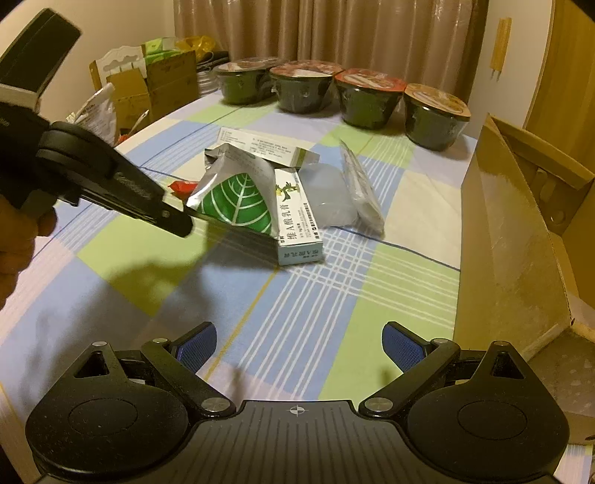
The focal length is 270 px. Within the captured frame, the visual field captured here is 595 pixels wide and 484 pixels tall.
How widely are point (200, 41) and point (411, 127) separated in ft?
4.630

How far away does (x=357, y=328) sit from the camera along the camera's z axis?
8.32 inches

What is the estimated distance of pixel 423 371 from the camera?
0.232ft

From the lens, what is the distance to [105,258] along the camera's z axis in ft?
0.808

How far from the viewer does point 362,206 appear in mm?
264

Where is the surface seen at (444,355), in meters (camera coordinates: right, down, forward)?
(0.048, 0.032, 0.078)

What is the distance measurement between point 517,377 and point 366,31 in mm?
1557

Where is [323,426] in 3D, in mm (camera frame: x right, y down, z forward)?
(6, 36, 52)

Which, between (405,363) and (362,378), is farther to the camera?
(362,378)

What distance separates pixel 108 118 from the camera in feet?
2.815

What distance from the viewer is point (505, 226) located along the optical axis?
0.160m

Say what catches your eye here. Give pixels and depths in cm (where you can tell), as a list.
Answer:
- open cardboard box [513,238]: 14.0 cm
- clear wrapped packet [363,190]
- clear plastic cylinder [329,197]

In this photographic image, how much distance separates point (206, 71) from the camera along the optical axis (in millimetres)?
1194

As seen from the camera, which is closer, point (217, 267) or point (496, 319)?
point (496, 319)

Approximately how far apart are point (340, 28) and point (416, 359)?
155.1 cm

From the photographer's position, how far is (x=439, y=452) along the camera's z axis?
0.039 metres

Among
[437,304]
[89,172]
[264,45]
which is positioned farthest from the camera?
[264,45]

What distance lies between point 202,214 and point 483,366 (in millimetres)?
212
